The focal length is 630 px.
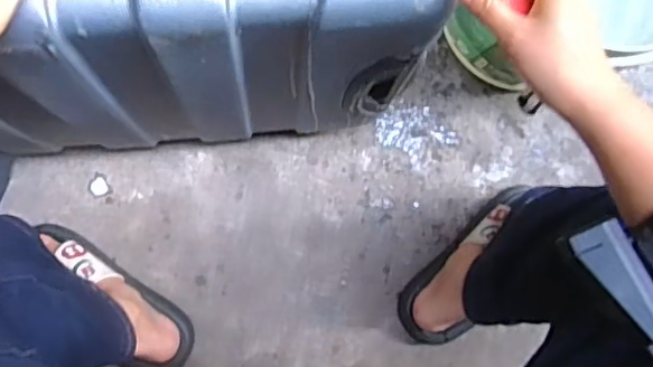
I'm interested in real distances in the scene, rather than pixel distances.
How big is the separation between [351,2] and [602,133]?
7.22 inches

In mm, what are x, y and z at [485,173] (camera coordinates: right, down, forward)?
(221, -16, 885)

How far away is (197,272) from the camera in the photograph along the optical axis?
2.720 ft

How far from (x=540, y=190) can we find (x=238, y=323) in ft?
1.368

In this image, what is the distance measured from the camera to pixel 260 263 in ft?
2.752

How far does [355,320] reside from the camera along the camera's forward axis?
0.856 meters

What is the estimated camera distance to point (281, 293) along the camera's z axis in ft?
2.760

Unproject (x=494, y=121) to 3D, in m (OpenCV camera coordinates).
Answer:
(0.237, -0.090, 0.893)

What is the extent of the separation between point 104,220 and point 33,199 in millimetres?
99

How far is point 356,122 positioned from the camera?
0.771 m

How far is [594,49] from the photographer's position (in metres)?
0.389

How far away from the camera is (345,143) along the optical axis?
86.6cm

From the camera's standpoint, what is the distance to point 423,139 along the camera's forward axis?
0.878m

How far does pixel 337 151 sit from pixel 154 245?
27.3cm

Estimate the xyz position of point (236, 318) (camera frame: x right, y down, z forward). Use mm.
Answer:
(-117, 171, 831)

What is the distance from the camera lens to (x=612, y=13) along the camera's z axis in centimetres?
84.1
